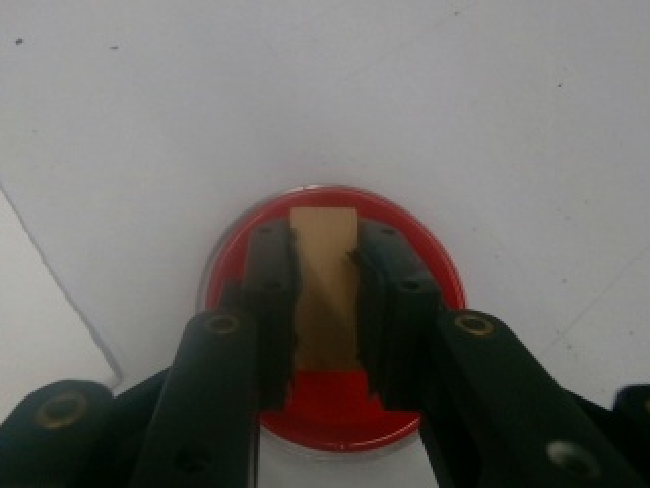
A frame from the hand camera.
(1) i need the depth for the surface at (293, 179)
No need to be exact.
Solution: roughly 0.15 metres
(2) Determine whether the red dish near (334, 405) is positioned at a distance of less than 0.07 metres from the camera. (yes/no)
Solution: no
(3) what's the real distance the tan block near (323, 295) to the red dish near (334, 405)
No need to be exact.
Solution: roughly 0.04 metres
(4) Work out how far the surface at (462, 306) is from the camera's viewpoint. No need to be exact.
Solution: roughly 0.14 metres
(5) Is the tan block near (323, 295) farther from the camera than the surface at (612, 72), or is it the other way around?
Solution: the surface at (612, 72)
